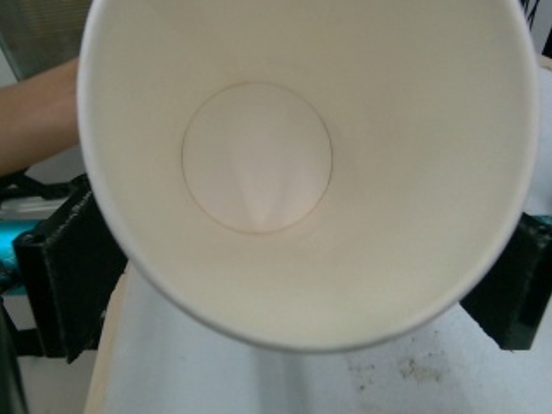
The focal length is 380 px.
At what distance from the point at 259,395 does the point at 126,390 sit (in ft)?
0.250

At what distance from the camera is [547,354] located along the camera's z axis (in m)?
0.213

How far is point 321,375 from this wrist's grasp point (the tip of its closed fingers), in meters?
0.132

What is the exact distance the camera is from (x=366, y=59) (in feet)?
0.278

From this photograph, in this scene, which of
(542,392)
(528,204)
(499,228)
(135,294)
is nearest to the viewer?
(499,228)

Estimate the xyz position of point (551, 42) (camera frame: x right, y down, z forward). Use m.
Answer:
(0.817, -0.493, 1.191)

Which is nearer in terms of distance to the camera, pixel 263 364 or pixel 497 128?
pixel 497 128

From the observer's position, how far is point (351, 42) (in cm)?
8.5

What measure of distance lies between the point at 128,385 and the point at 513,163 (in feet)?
0.721

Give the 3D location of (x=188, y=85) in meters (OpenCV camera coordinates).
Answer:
(-0.022, -0.031, 0.093)

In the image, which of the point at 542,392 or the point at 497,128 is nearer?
the point at 497,128

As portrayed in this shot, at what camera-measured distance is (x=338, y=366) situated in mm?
213

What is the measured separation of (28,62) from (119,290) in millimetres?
2277

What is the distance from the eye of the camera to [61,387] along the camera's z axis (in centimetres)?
34.4

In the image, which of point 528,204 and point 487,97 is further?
point 528,204

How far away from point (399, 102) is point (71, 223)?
7.3cm

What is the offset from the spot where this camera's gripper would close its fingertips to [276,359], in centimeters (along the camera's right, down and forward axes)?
(0.2, 8.2, 10.5)

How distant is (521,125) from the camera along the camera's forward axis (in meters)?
0.062

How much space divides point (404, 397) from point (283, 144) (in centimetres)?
15.9

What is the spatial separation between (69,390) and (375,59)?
0.398 metres

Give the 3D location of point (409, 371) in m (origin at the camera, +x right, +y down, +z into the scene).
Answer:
(0.072, 0.089, 0.209)

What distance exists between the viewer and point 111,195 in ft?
0.181

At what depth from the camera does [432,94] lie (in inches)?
2.98

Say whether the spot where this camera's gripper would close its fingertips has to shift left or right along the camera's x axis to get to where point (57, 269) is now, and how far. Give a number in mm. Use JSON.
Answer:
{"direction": "left", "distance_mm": 39}

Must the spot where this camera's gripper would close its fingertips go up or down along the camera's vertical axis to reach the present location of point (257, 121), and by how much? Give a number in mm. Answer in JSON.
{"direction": "up", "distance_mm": 32}

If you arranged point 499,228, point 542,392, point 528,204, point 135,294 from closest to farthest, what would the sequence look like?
point 499,228, point 542,392, point 135,294, point 528,204

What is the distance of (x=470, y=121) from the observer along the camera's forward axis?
0.071m
